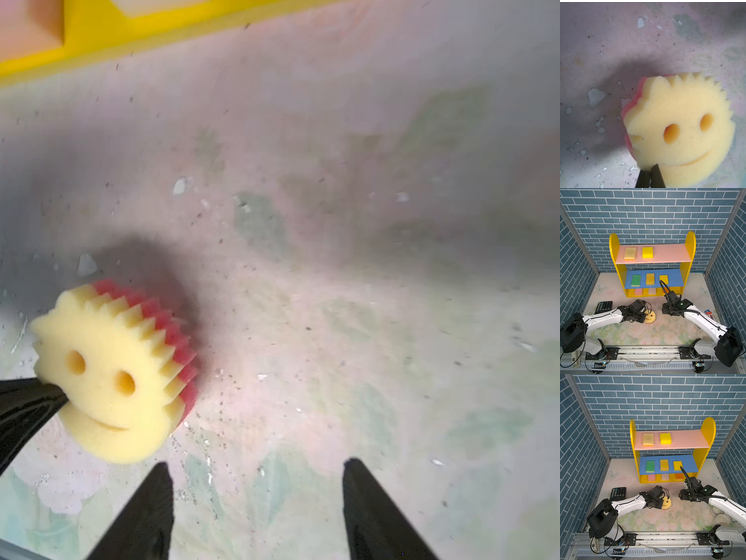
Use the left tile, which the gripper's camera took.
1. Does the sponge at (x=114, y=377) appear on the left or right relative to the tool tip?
left
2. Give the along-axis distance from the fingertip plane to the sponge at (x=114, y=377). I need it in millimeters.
88 mm
